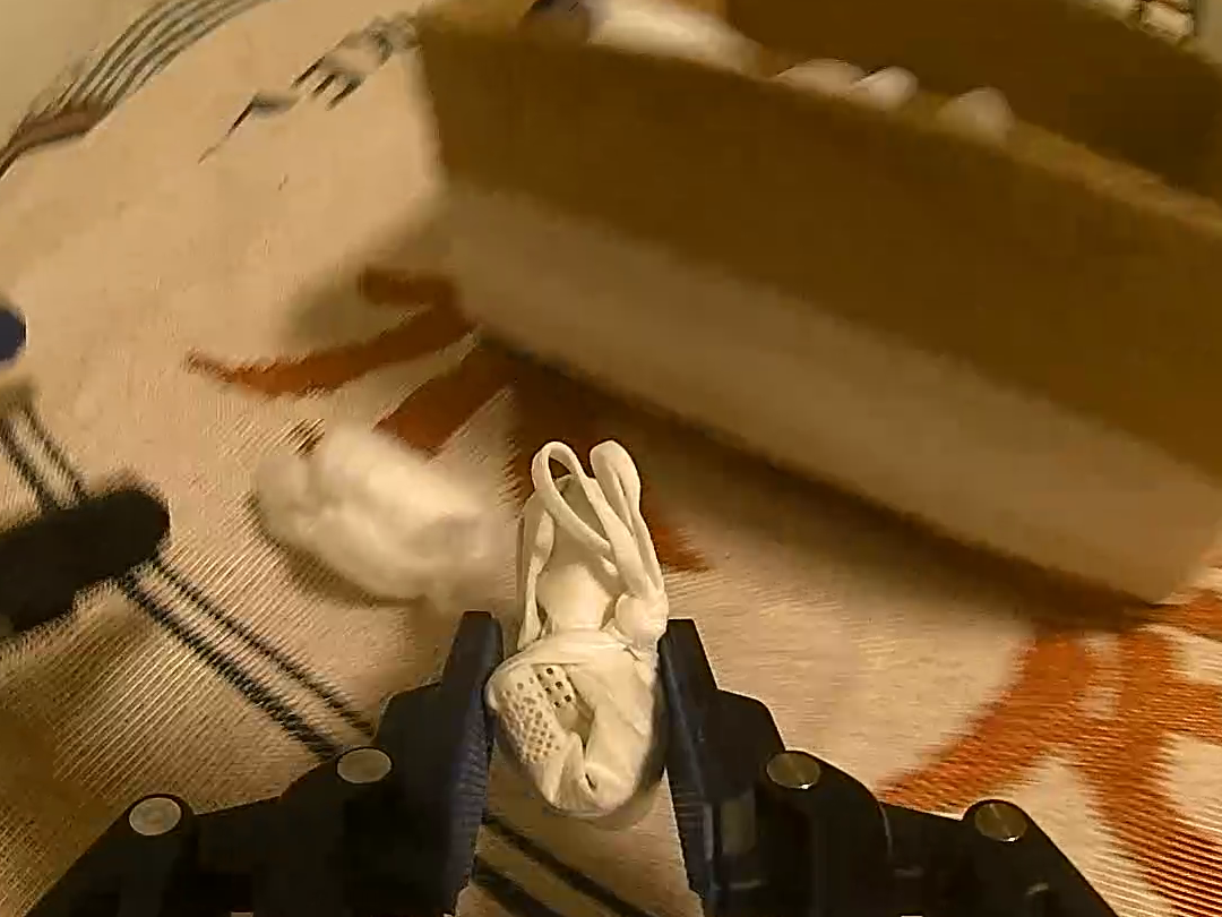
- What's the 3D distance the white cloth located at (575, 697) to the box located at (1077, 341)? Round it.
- 10cm
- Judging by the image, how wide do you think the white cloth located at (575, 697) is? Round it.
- 2cm
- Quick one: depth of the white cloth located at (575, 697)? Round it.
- 10cm
